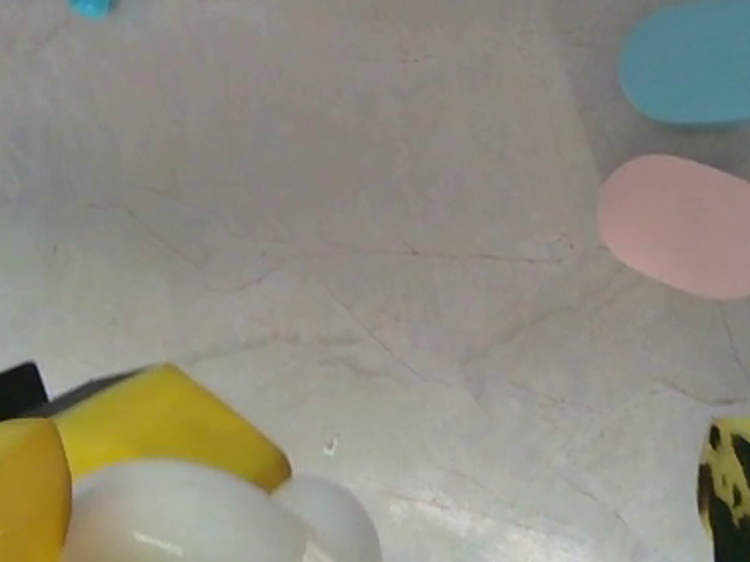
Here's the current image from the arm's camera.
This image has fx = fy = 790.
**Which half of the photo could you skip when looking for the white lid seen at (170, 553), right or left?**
Right

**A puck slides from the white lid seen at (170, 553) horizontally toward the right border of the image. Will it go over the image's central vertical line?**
Yes

